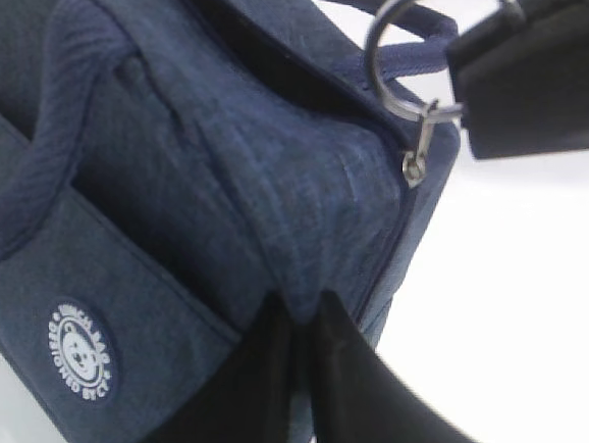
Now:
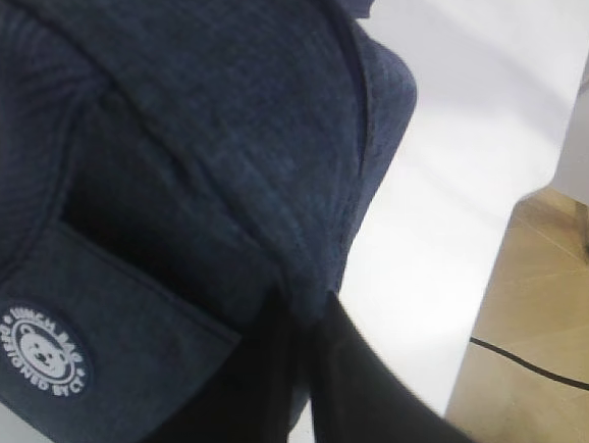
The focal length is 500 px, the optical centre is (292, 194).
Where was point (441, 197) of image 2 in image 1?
[551, 272]
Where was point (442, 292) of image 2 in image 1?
[567, 381]
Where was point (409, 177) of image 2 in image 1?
[511, 251]
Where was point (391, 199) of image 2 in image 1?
[495, 276]
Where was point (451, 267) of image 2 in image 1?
[574, 352]
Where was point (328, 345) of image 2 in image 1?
on the gripper
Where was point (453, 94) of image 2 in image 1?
[548, 161]
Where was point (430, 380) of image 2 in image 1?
out of view
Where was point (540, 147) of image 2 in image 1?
out of view
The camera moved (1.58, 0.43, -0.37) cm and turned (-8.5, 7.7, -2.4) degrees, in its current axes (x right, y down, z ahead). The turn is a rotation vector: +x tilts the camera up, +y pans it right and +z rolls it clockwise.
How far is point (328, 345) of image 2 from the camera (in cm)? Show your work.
In image 1: it moves with the camera, so can't triangulate
Depth ≈ 9.0 cm
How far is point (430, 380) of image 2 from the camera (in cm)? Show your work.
In image 1: out of view, so can't triangulate
Depth ≈ 29.7 cm
